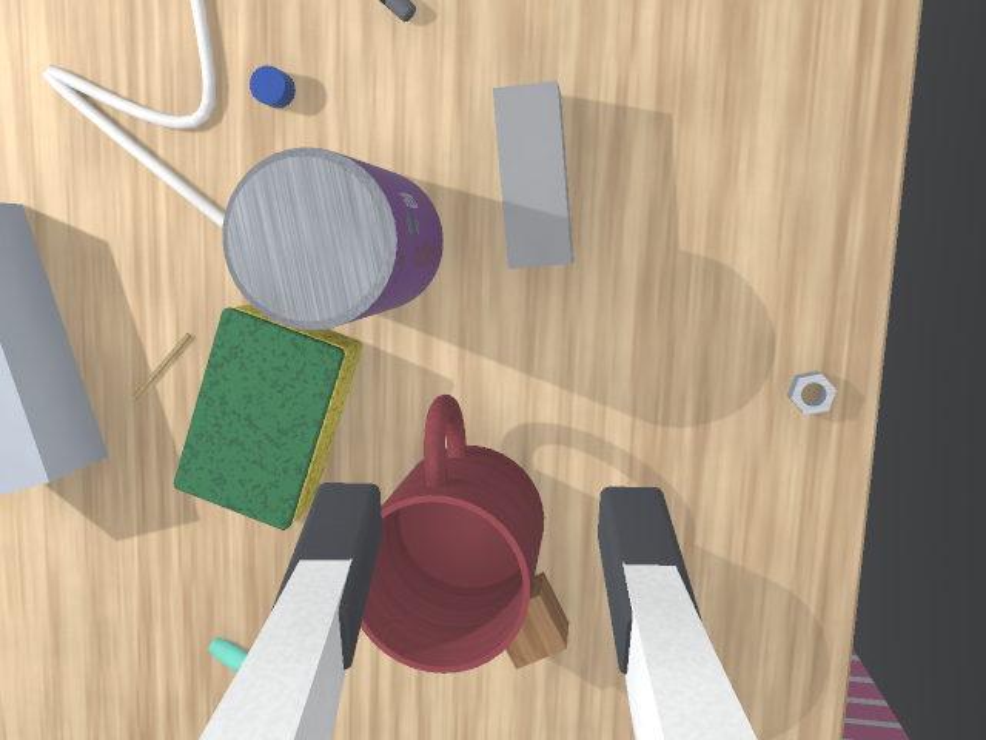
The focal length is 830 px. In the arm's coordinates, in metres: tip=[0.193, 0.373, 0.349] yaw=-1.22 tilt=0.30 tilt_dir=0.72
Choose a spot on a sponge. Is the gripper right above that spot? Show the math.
Sponge: at (265, 417)
Where the gripper would land: (567, 323)
Offset right in the image: about -0.152 m
Offset up in the image: about -0.048 m
Image right, in the arm's axes = (cos(yaw), sin(yaw)) = (cos(-1.22), sin(-1.22)) = (0.344, -0.939)
Image up, in the arm's axes = (-sin(yaw), cos(yaw)) = (0.939, 0.344)
Move = offset right * image right + offset up * image up = -0.152 * (0.344, -0.939) + (-0.048) * (0.939, 0.344) = (-0.097, 0.126) m
New position = tip + move = (0.193, 0.373) + (-0.097, 0.126) = (0.096, 0.499) m
Length of the move = sqrt((-0.097)^2 + 0.126^2) = 0.159 m
Lined up (within 0.02 m)? 0.159 >= 0.02, so no
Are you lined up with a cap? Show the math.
Cap: at (271, 87)
Where the gripper would land: (567, 323)
Offset right in the image: about -0.152 m
Offset up in the image: about 0.120 m
Image right, in the arm's axes = (cos(yaw), sin(yaw)) = (cos(-1.22), sin(-1.22)) = (0.344, -0.939)
Image up, in the arm's axes = (-sin(yaw), cos(yaw)) = (0.939, 0.344)
Move = offset right * image right + offset up * image up = -0.152 * (0.344, -0.939) + 0.120 * (0.939, 0.344) = (0.060, 0.184) m
New position = tip + move = (0.193, 0.373) + (0.060, 0.184) = (0.253, 0.557) m
Length of the move = sqrt(0.060^2 + 0.184^2) = 0.194 m
Lined up (within 0.02 m)? 0.194 >= 0.02, so no
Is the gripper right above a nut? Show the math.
Nut: at (823, 398)
Where the gripper would land: (567, 323)
Offset right in the image: about 0.130 m
Offset up in the image: about -0.035 m
Image right, in the arm's axes = (cos(yaw), sin(yaw)) = (cos(-1.22), sin(-1.22)) = (0.344, -0.939)
Image up, in the arm's axes = (-sin(yaw), cos(yaw)) = (0.939, 0.344)
Move = offset right * image right + offset up * image up = 0.130 * (0.344, -0.939) + (-0.035) * (0.939, 0.344) = (0.012, -0.134) m
New position = tip + move = (0.193, 0.373) + (0.012, -0.134) = (0.205, 0.239) m
Length of the move = sqrt(0.012^2 + (-0.134)^2) = 0.135 m
Lined up (within 0.02 m)? 0.135 >= 0.02, so no
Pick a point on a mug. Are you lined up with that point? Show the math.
Mug: at (455, 554)
Where the gripper would land: (567, 323)
Offset right in the image: about -0.059 m
Offset up in the image: about -0.129 m
Image right, in the arm's axes = (cos(yaw), sin(yaw)) = (cos(-1.22), sin(-1.22)) = (0.344, -0.939)
Image up, in the arm's axes = (-sin(yaw), cos(yaw)) = (0.939, 0.344)
Move = offset right * image right + offset up * image up = -0.059 * (0.344, -0.939) + (-0.129) * (0.939, 0.344) = (-0.141, 0.011) m
New position = tip + move = (0.193, 0.373) + (-0.141, 0.011) = (0.052, 0.384) m
Length of the move = sqrt((-0.141)^2 + 0.011^2) = 0.141 m
Lined up (within 0.02 m)? 0.141 >= 0.02, so no
